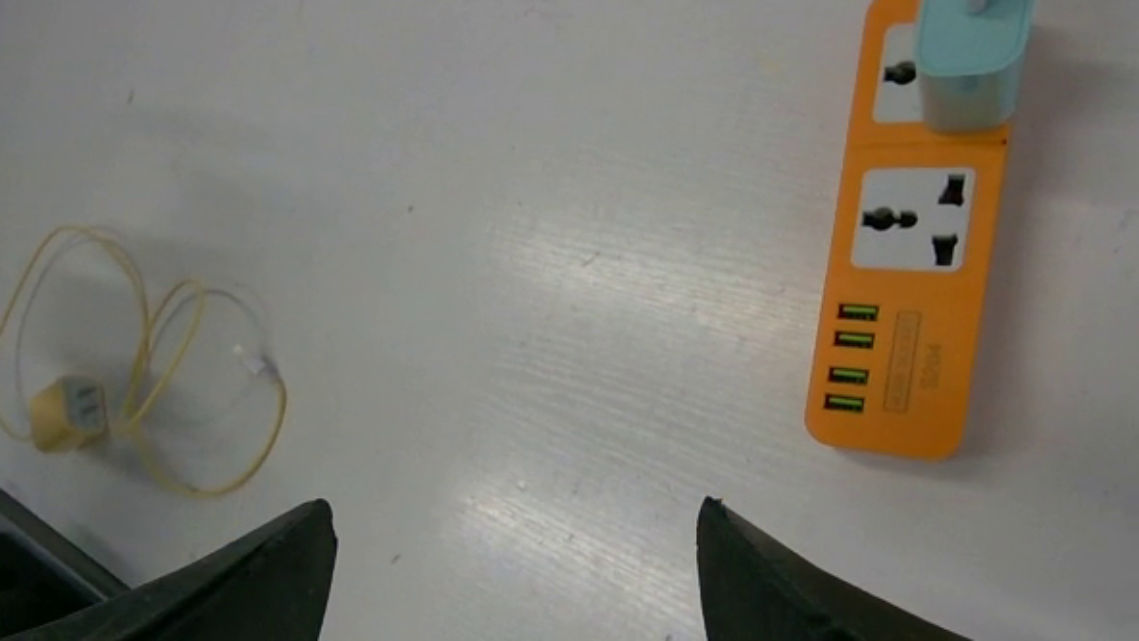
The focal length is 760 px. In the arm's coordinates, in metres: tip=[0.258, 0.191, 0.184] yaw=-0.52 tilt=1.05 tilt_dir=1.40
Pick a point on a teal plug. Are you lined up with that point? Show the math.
Teal plug: at (974, 25)
Spot straight below the gripper: (756, 503)
Gap right in the picture ≈ 0.083 m
Gap up in the picture ≈ 0.132 m
Picture right, in the arm's axes = (cos(yaw), sin(yaw)) = (cos(-0.52), sin(-0.52)) = (0.868, -0.497)
Picture up, in the arm's axes = (-sin(yaw), cos(yaw)) = (0.497, 0.868)
Move = gap right × picture right + gap up × picture up = 0.083 × (0.868, -0.497) + 0.132 × (0.497, 0.868) = (0.138, 0.073) m
Target = tip + move = (0.258, 0.191) + (0.138, 0.073) = (0.396, 0.264) m
Length of the move = √(0.138² + 0.073²) = 0.156 m
Lined up (within 0.02 m)? 0.156 ≥ 0.02, so no
